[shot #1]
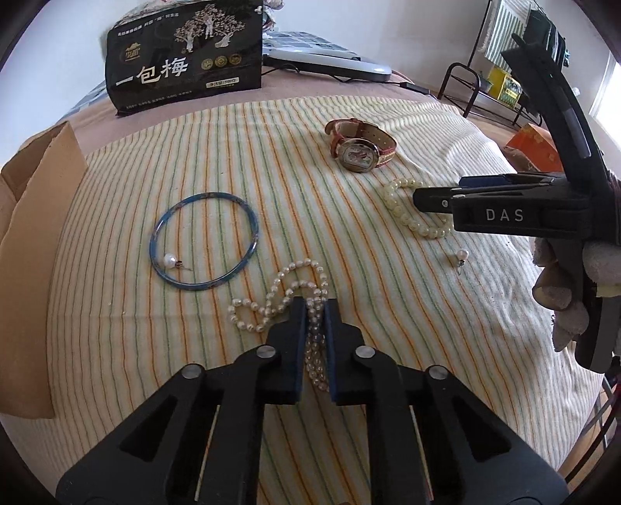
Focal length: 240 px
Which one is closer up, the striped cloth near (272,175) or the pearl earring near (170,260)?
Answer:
The pearl earring is nearer.
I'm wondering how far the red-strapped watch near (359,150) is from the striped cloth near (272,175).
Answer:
I'd say 71 mm.
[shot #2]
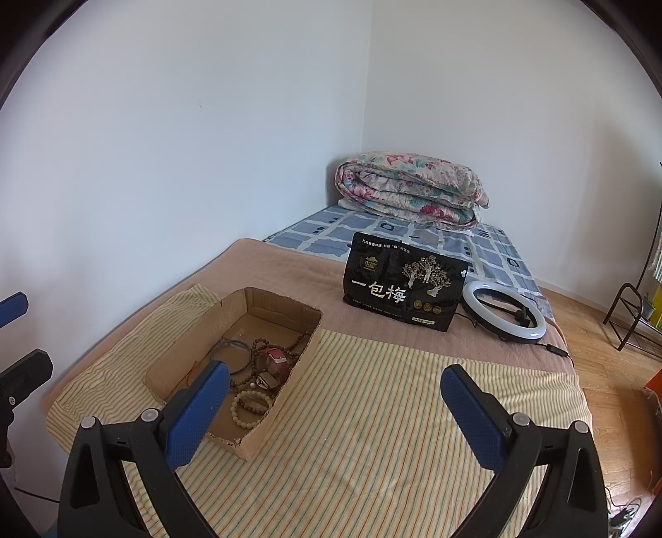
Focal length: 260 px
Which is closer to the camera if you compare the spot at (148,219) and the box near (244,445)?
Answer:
The box near (244,445) is nearer the lens.
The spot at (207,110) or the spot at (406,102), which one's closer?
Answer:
The spot at (207,110), I think.
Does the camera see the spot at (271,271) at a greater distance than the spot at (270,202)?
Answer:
no
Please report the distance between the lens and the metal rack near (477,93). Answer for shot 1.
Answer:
I'd say 1112 mm.
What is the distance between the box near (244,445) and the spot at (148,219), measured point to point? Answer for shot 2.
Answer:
It's about 490 mm.
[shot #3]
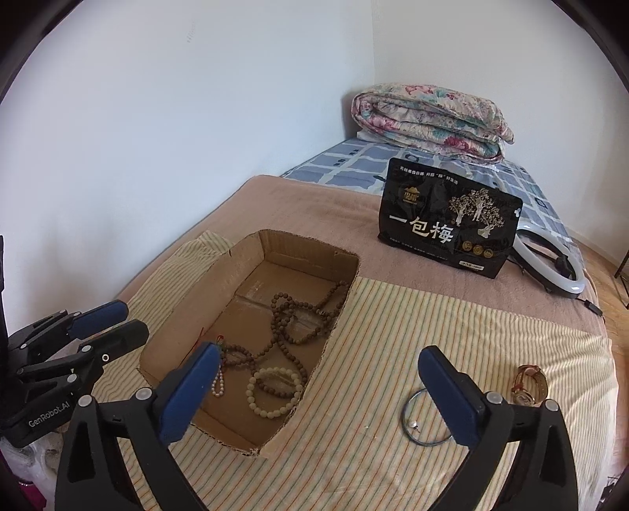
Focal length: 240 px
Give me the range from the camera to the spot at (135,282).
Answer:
Approximately 378 mm.
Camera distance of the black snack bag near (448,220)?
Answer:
Looks like 343 mm.
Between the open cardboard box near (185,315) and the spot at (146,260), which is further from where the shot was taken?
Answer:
the spot at (146,260)
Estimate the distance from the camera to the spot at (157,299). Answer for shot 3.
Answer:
I'd say 341 mm.
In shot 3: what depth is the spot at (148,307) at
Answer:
Estimated at 331 mm.
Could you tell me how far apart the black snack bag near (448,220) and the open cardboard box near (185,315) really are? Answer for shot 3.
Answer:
Straight line: 407 mm.
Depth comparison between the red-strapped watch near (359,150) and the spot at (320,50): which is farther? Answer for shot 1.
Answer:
The spot at (320,50), by depth.
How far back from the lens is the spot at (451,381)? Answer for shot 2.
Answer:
Somewhere near 95 mm.
